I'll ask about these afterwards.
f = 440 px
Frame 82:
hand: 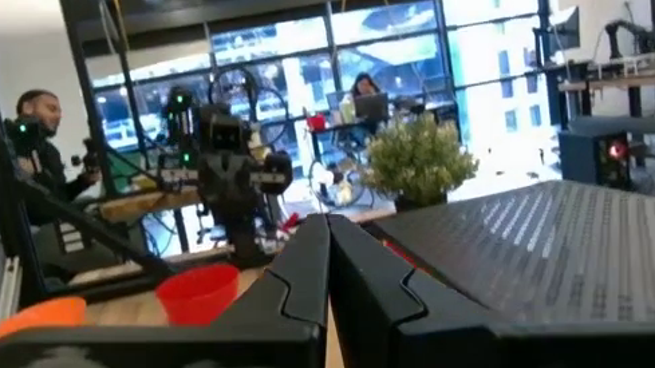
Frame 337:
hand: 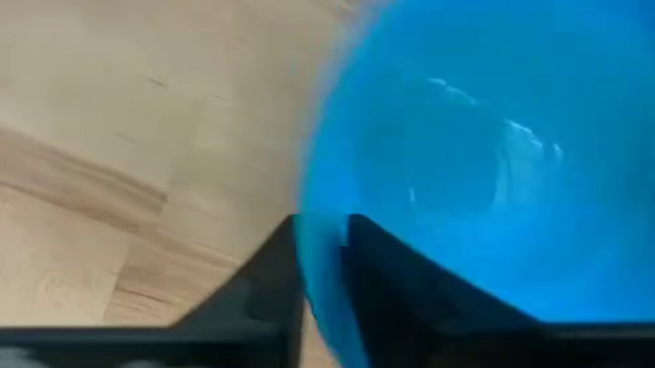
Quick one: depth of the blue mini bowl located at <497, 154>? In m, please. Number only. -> 0.12
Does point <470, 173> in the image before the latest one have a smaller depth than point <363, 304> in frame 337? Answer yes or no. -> No
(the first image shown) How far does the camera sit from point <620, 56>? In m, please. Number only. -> 3.72
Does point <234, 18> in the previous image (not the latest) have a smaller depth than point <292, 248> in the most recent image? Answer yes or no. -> No
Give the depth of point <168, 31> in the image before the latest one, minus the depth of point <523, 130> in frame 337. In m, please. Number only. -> 4.52
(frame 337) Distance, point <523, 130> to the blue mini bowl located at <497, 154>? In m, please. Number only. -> 0.01
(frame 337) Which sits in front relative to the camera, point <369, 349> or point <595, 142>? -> point <369, 349>
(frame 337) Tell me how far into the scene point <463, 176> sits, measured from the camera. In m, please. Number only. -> 0.12
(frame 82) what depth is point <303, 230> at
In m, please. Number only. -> 0.09
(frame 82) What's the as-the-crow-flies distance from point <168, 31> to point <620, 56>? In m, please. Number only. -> 4.33
